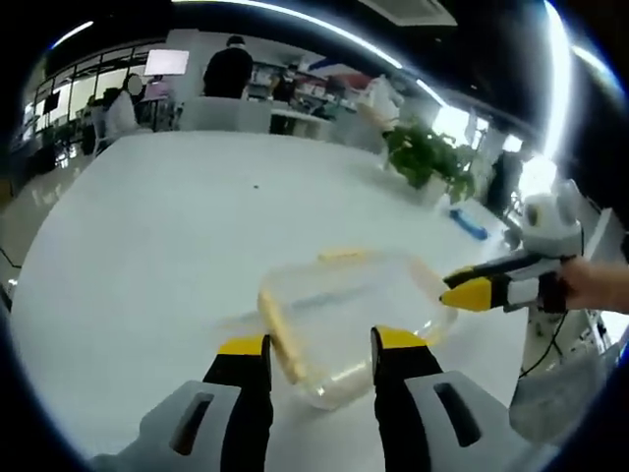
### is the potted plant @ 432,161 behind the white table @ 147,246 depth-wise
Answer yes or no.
Yes.

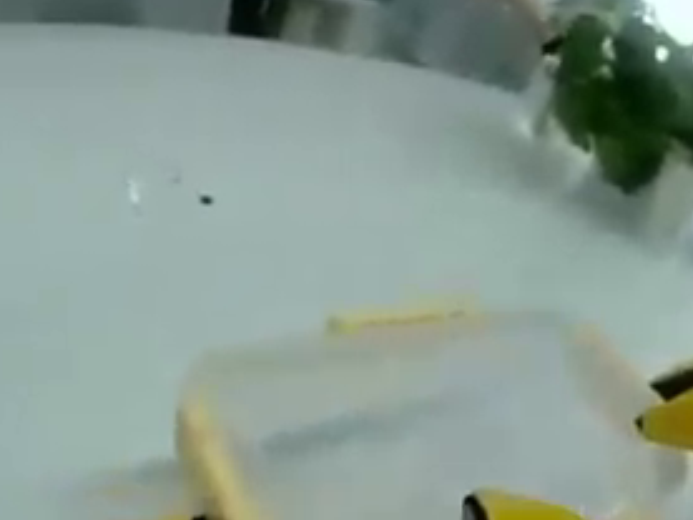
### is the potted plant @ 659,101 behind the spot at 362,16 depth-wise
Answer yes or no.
No.

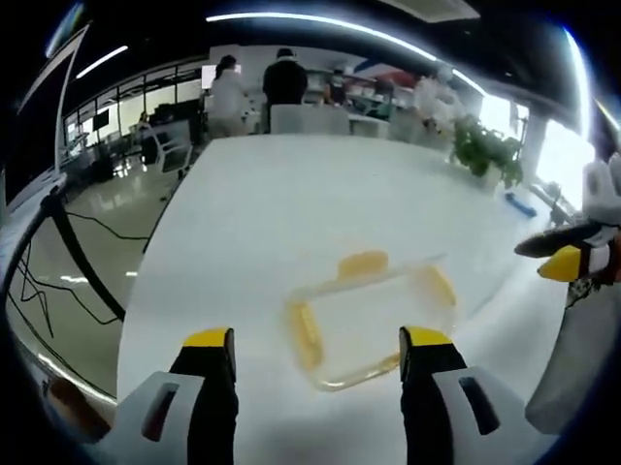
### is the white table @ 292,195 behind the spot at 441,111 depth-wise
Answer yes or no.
No.

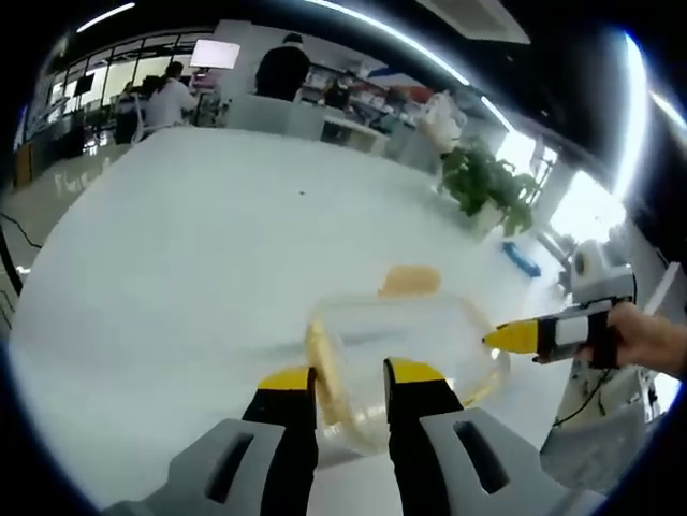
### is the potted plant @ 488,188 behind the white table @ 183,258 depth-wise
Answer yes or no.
Yes.

